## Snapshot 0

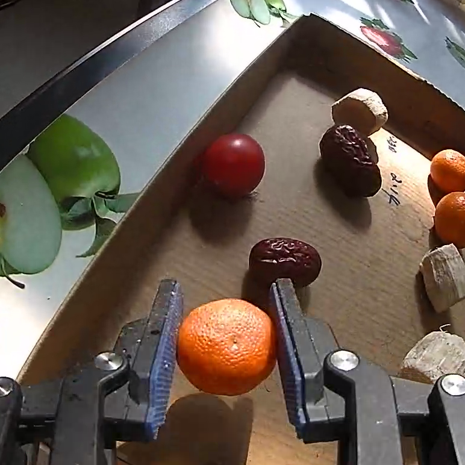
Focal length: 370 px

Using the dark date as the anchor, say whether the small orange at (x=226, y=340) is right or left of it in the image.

left

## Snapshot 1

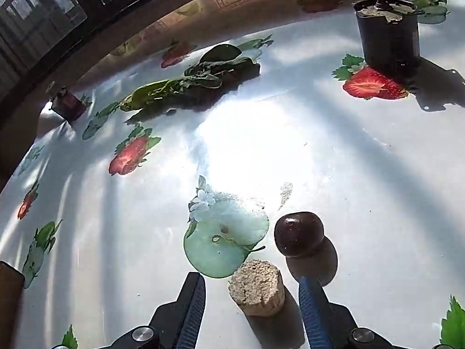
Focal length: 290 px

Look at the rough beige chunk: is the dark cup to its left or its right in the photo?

right

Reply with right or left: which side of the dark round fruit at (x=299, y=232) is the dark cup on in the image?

right

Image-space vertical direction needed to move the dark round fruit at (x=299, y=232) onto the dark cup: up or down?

up

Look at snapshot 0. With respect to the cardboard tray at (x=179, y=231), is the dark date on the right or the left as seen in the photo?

right

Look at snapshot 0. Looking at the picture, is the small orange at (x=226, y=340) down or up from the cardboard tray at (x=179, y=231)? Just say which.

down

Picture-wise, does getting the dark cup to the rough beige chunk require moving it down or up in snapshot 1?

down

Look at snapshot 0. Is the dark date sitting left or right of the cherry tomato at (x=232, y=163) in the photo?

right

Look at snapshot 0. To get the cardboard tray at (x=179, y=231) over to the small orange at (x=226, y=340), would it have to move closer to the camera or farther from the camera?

closer

